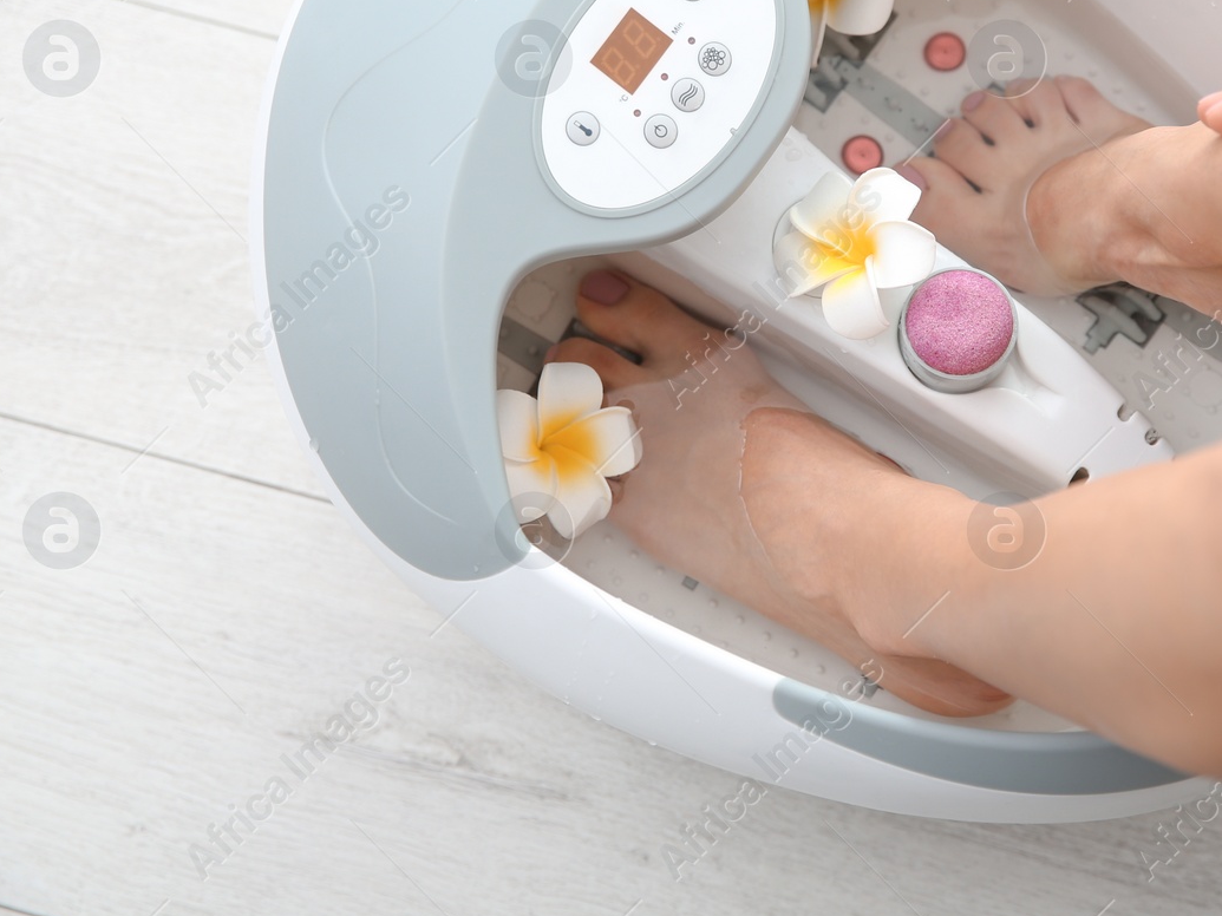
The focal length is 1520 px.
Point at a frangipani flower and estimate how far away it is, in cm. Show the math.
Location: (563, 446)
Edges: (559, 361), (572, 538)
Apparent span = sqrt((572 - 559)^2 + (538 - 361)^2) = 177 px
True span: about 7.1 cm
Depth = focal length * true span / apparent span = 1520 * 7.1 / 177 = 61.0 cm
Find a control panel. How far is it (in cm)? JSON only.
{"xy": [658, 74], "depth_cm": 55.6}
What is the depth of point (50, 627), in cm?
67.9
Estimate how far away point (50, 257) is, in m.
0.689
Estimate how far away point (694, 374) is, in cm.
67.2
